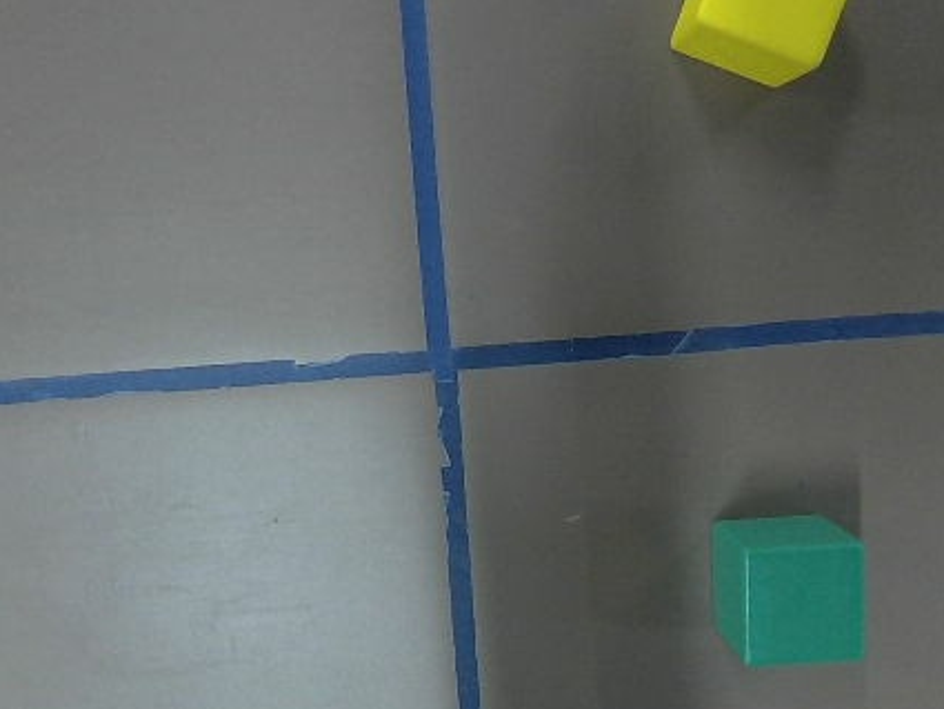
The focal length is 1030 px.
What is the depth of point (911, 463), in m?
0.455
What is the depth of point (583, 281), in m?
0.438
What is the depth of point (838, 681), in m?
0.471
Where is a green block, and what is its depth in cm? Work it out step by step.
Position in the image: (789, 574)
Edges: (716, 593), (862, 588)
Apparent span = √((862 − 716)² + (593 − 588)²) = 146 px
Physical span ≈ 6.1 cm
Depth = focal length × physical span / apparent span = 1030 × 6.1 / 146 = 43.0 cm
